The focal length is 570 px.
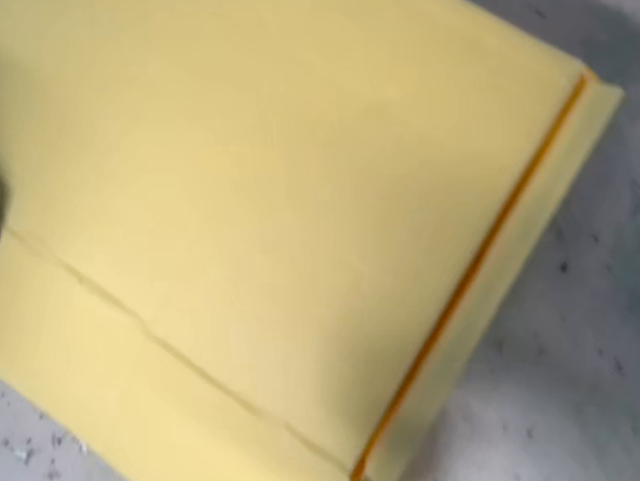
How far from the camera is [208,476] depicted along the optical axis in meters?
0.147

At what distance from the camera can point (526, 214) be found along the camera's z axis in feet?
0.399

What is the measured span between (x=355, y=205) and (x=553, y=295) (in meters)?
0.072

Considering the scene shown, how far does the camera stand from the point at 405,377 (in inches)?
5.11

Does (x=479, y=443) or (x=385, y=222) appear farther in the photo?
(x=479, y=443)

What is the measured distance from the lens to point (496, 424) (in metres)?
0.167

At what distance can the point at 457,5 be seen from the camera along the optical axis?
12.3 cm

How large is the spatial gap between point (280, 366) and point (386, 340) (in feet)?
0.087

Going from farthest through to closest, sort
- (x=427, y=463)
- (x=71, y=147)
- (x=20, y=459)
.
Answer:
1. (x=20, y=459)
2. (x=427, y=463)
3. (x=71, y=147)

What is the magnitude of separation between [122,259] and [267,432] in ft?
0.179

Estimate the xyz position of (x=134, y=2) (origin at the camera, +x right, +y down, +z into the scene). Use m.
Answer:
(-0.046, -0.056, 0.144)

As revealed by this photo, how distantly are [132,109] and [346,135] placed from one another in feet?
0.184

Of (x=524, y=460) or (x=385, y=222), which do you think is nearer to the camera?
(x=385, y=222)

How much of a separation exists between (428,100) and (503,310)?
70 mm

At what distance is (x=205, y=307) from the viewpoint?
0.468 ft

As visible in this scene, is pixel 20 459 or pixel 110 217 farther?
pixel 20 459

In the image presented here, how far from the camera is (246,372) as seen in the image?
14.1 centimetres

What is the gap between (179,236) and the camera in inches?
5.65

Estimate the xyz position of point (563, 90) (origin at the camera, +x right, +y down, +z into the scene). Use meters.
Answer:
(0.052, -0.030, 0.117)

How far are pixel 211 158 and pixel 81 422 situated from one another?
77 mm

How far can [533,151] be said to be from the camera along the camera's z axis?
0.392 ft

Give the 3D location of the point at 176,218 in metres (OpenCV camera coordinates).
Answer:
(-0.035, -0.005, 0.143)

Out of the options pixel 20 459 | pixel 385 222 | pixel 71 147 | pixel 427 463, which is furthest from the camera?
pixel 20 459
